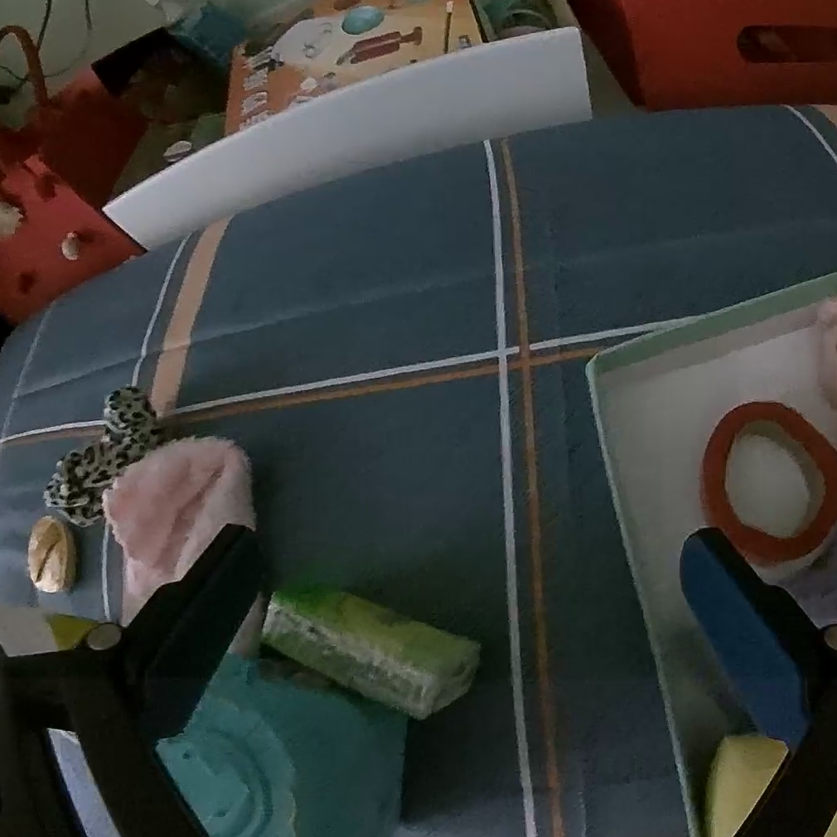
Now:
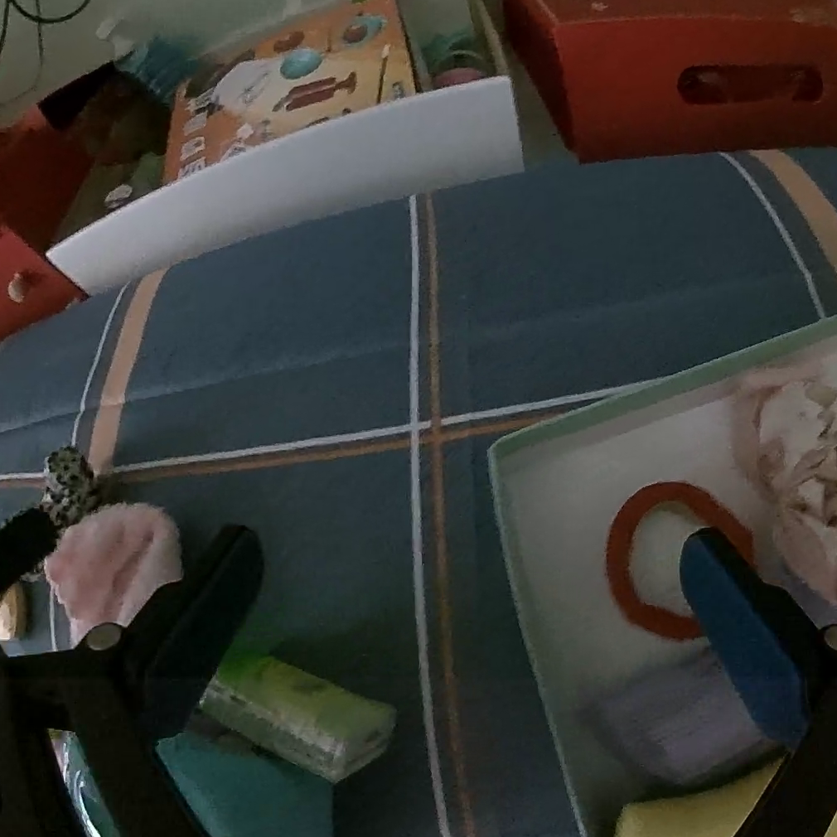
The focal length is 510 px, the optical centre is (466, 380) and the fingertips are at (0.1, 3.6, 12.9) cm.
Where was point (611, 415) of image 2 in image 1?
[703, 336]
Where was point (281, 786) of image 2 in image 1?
[356, 728]
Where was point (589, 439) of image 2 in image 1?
[682, 360]
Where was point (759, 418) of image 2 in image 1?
out of view
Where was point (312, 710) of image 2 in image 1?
[395, 642]
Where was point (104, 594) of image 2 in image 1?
[166, 533]
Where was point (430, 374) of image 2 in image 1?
[517, 302]
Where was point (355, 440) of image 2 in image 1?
[440, 367]
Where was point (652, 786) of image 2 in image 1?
[744, 723]
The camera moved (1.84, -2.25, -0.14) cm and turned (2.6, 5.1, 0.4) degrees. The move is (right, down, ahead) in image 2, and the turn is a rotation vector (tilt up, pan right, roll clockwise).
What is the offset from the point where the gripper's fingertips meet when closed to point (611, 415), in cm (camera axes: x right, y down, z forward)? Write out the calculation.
Same point in image 1: (703, 336)
Lens distortion: too large to triangulate
Estimated depth ≈ 18.5 cm
Right of the camera = (x − centre x) × depth ÷ focal length = (611 − 466) × 18.5 ÷ 510 = 5.3 cm
Down from the camera = (y − centre y) × depth ÷ focal length = (415 − 380) × 18.5 ÷ 510 = 1.3 cm
From the fingertips = (right, down, depth) − fingertips = (5.3, 1.3, 18.5) − (0.1, 3.6, 12.9) = (5.2, -2.3, 5.6) cm
Between the fingers? no
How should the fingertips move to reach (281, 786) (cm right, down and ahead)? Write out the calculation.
Same point in image 1: (356, 728)
Lens distortion: too large to triangulate
Estimated depth ≈ 12.3 cm
Right of the camera ≈ -6.3 cm
Down from the camera ≈ 13.7 cm
From the fingertips = (right, down, depth) − fingertips = (-6.3, 13.7, 12.3) − (0.1, 3.6, 12.9) = (-6.4, 10.1, -0.6) cm
Between the fingers? no
